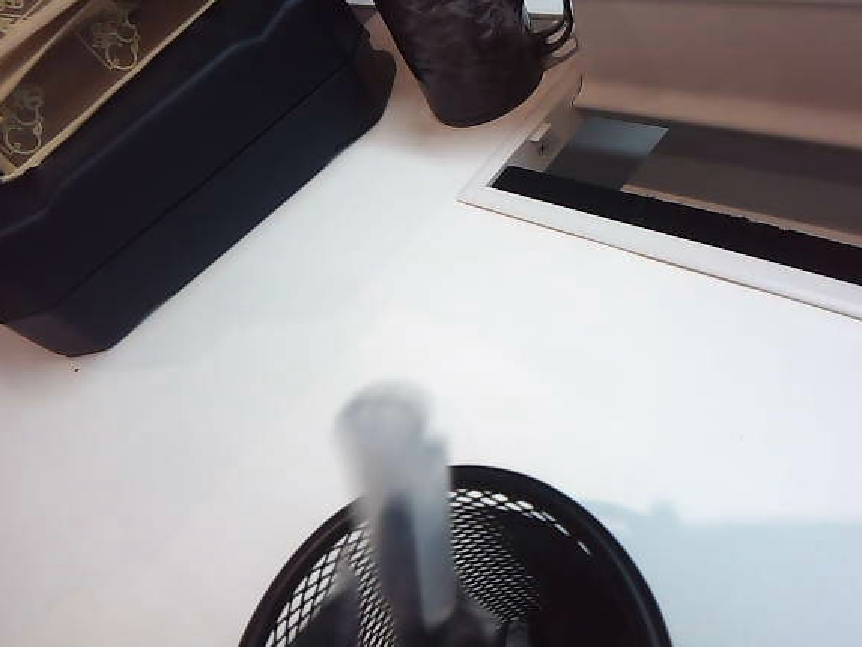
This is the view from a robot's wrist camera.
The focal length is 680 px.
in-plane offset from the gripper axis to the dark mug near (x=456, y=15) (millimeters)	1 left, 30 up
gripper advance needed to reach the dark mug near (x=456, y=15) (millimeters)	331
